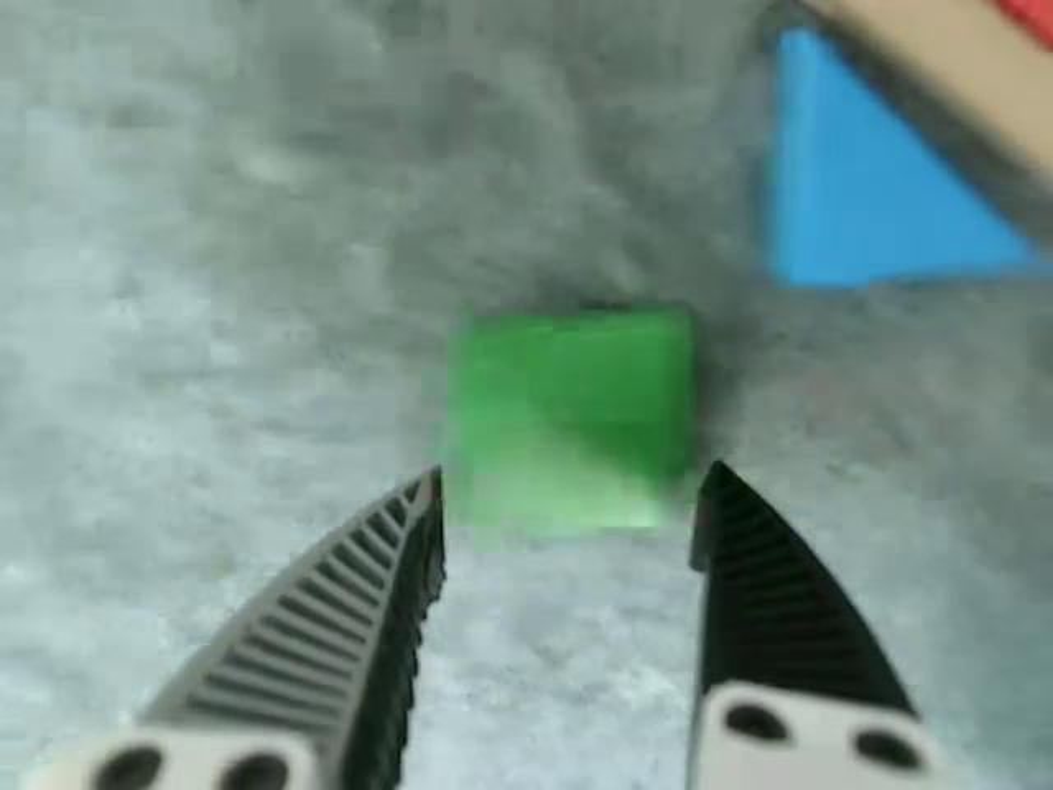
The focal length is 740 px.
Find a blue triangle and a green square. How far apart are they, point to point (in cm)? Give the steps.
Blue triangle: at (872, 206), depth ≈ 10.2 cm
Green square: at (568, 428), depth ≈ 11.6 cm
Gap in the image plane ≈ 5.1 cm
Depth gap = 11.6 - 10.2 = 1.4 cm
Total distance = √(gap in the image plane² + depth gap²) = √(5.1² + 1.4²) = 5.3 cm
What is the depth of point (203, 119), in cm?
11.2
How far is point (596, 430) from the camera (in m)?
0.12
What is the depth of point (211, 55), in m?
0.11
